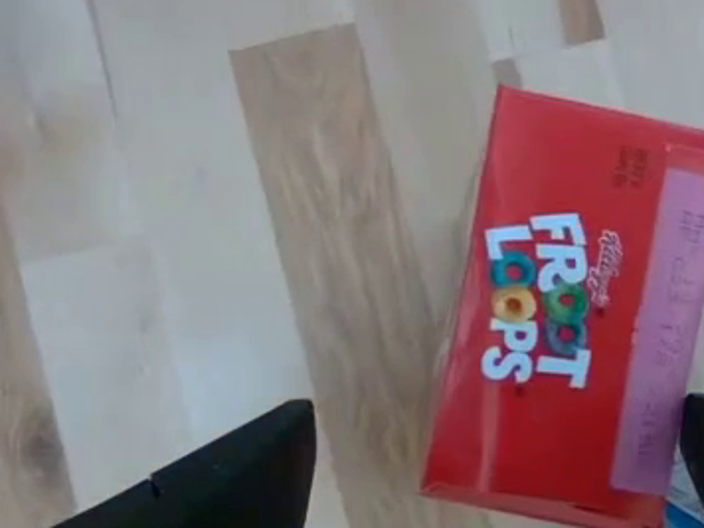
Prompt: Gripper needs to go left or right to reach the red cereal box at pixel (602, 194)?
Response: right

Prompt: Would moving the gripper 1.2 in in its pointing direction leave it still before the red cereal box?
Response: no

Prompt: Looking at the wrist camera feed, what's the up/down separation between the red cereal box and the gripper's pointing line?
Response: up: 1.5 in

